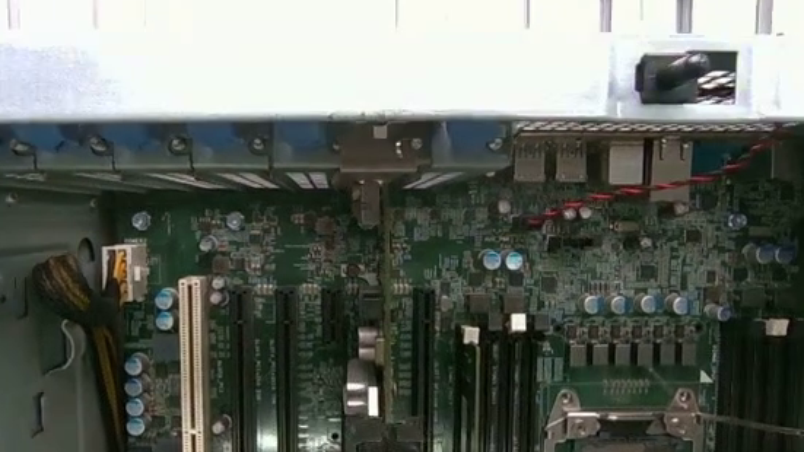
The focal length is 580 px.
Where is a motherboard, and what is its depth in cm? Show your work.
Pixel: (568, 349)
Endpoints: (125, 360), (792, 369)
Apparent span = √((792 − 125)² + (369 − 360)²) = 667 px
Real span ≈ 30.5 cm
Depth = focal length × real span ÷ apparent span = 580 × 30.5 ÷ 667 = 26.5 cm
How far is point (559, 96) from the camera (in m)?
0.107
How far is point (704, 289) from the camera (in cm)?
26.3
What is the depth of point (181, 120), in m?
0.107
